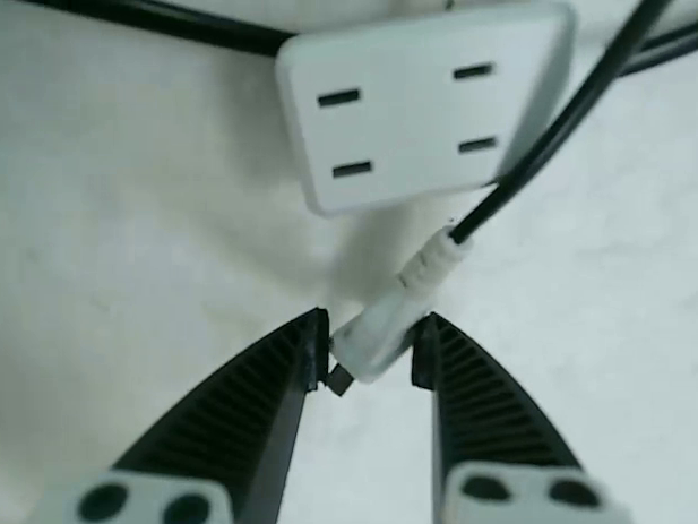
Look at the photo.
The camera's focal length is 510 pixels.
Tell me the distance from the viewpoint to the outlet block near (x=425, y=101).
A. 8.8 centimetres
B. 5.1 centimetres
A.
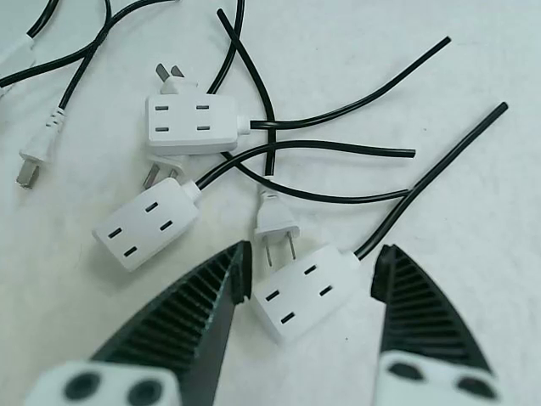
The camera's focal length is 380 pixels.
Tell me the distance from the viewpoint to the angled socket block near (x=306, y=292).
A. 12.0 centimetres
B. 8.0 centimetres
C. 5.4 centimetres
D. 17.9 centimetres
D.
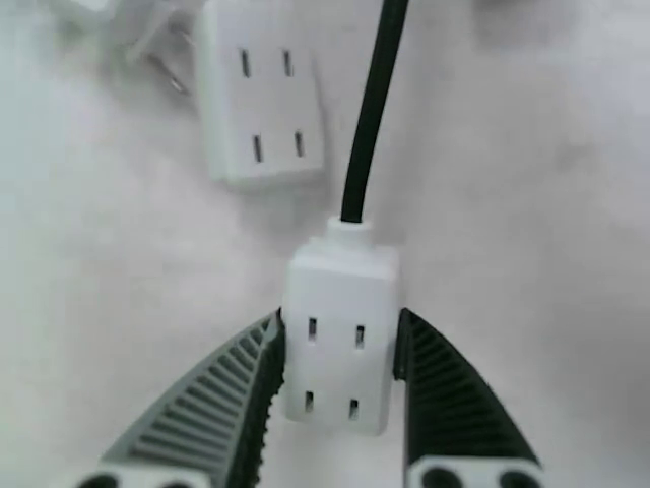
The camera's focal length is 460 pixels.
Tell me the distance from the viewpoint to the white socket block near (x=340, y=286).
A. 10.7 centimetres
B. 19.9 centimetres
A.
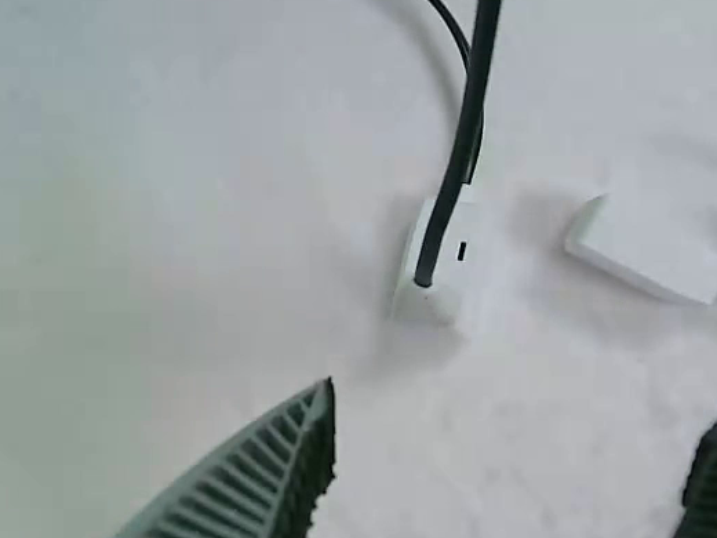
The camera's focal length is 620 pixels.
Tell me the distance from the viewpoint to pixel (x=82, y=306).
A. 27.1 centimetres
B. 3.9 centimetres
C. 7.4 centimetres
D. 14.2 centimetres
A.
